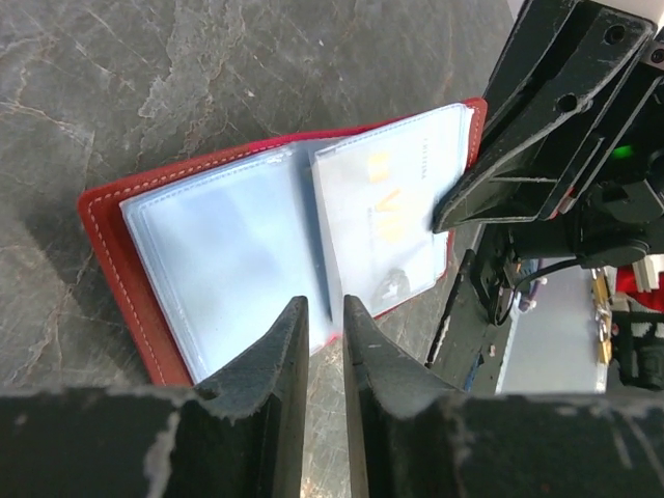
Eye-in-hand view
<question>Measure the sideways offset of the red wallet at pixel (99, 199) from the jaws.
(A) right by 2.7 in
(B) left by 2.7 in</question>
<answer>B</answer>
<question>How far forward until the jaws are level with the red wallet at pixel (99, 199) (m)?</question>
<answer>0.017 m</answer>
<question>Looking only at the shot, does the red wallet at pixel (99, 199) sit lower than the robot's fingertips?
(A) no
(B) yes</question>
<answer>A</answer>
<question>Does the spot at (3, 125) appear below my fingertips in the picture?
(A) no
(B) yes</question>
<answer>A</answer>
